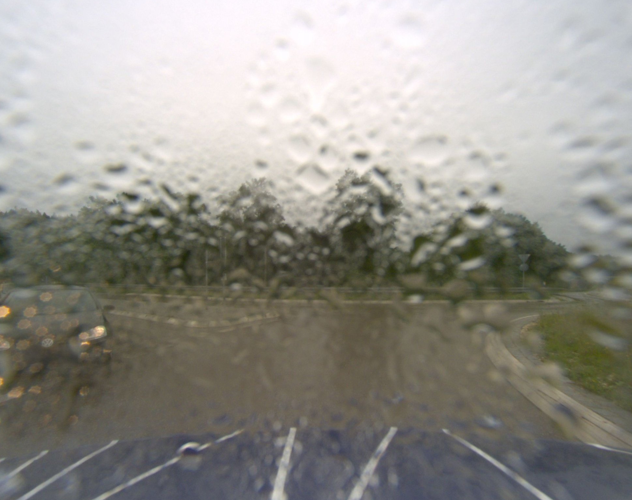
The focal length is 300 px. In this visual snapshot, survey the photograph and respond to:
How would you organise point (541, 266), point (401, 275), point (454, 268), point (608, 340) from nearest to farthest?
point (608, 340), point (401, 275), point (454, 268), point (541, 266)

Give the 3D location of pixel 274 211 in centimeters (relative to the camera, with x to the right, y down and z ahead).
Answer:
(-488, -421, 3389)

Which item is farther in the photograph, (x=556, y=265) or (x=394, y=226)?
(x=556, y=265)

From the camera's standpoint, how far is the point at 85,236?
40.7 m

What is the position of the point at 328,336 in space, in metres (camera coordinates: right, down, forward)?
(0.32, 2.50, 8.47)

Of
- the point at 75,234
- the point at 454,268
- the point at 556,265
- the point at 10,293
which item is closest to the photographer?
the point at 10,293

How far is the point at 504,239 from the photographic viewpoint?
4438 cm

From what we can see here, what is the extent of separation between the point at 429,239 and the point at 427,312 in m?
28.1

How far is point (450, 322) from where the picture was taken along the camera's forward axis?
449 inches

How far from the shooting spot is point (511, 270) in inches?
1651

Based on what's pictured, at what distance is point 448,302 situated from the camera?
19.6 metres

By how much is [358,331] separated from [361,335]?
599mm

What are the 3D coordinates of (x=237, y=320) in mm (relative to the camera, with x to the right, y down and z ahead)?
(-2733, 2416, 9883)

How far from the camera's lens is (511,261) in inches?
1650

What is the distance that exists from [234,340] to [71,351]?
4.05m

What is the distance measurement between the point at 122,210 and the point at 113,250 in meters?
5.41

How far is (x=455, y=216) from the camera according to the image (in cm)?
4452

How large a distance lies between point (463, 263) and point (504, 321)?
773 inches

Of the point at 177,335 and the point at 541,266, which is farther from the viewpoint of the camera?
the point at 541,266

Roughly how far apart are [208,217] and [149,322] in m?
31.6

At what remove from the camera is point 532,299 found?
2295 cm

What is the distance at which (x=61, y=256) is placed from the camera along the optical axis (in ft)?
144

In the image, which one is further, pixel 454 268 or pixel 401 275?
pixel 454 268
